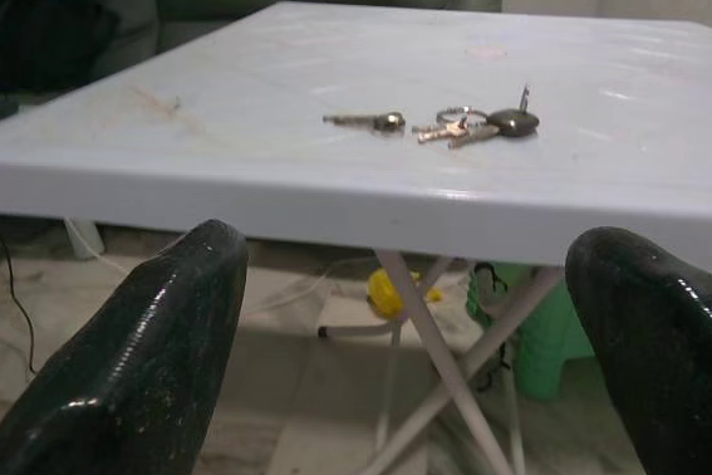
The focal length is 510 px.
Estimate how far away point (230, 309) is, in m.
0.089
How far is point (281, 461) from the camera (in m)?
0.938
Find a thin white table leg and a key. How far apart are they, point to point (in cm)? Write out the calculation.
Thin white table leg: pixel (526, 294), depth ≈ 55.0 cm
Key: pixel (384, 122), depth ≈ 38.1 cm
Difference in the image plane ≈ 21.9 cm
Depth difference = 55.0 - 38.1 = 16.9 cm
Distance = sqrt(difference in the image plane^2 + depth difference^2) = sqrt(21.9^2 + 16.9^2) = 27.7 cm
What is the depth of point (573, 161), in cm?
33.2
